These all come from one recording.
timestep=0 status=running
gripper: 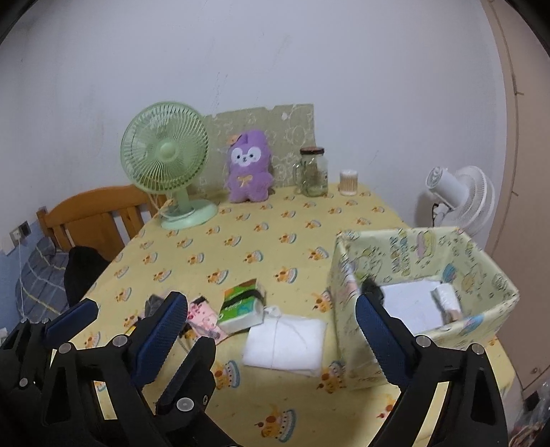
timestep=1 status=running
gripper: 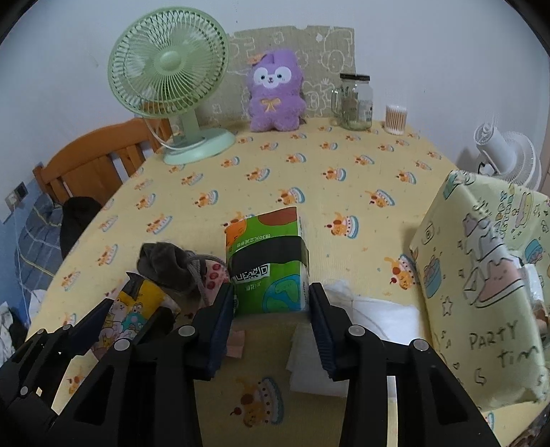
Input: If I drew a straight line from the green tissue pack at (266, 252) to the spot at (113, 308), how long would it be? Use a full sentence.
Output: As the crow flies, the green tissue pack at (266, 252) to the spot at (113, 308) is 11.8 cm.
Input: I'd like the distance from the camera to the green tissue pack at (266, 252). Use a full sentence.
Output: Measured from the camera, the green tissue pack at (266, 252) is 12.0 cm away.
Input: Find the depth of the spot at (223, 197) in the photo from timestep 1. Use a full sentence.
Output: Seen from the camera, the spot at (223, 197) in the photo from timestep 1 lies at a depth of 29.9 cm.
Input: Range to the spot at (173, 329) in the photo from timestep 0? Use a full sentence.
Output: The spot at (173, 329) in the photo from timestep 0 sits 8.6 cm from the camera.
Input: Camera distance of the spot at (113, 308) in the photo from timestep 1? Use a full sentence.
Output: Looking through the camera, the spot at (113, 308) in the photo from timestep 1 is about 11.7 cm away.
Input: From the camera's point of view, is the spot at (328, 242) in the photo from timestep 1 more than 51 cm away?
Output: no
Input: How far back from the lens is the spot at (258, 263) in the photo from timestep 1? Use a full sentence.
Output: In camera coordinates, the spot at (258, 263) in the photo from timestep 1 has a depth of 11.7 cm.
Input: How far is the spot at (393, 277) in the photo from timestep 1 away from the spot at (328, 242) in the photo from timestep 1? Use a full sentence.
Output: The 3D distance between the spot at (393, 277) in the photo from timestep 1 and the spot at (328, 242) in the photo from timestep 1 comes to 7.4 cm.
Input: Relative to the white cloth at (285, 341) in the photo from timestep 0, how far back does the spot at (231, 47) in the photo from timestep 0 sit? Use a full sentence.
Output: Behind the white cloth at (285, 341) in the photo from timestep 0, at a greater camera distance, sits the spot at (231, 47) in the photo from timestep 0, by 32.2 cm.
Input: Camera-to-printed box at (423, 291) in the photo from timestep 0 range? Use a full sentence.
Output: Seen from the camera, the printed box at (423, 291) in the photo from timestep 0 lies at a depth of 25.7 cm.
